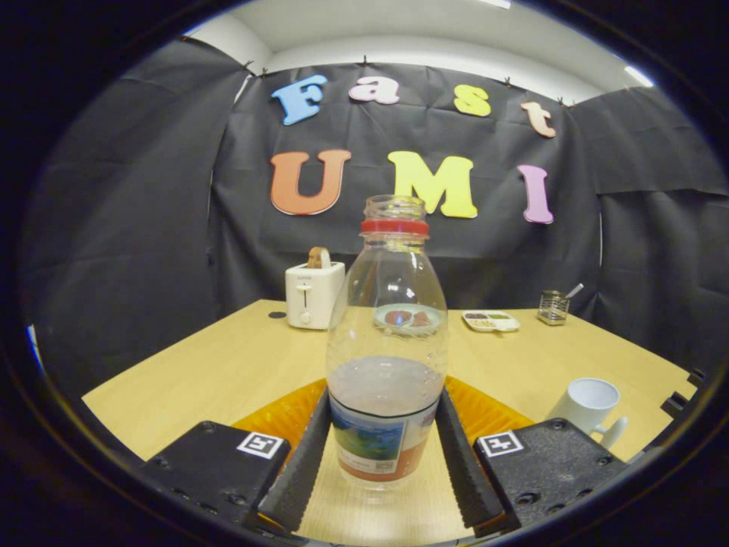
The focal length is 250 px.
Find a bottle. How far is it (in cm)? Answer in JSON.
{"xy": [390, 325], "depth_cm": 9.7}
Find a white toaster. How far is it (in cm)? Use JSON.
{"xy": [312, 283], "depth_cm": 52.9}
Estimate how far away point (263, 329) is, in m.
0.535
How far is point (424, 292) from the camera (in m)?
0.103
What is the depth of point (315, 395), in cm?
11.6
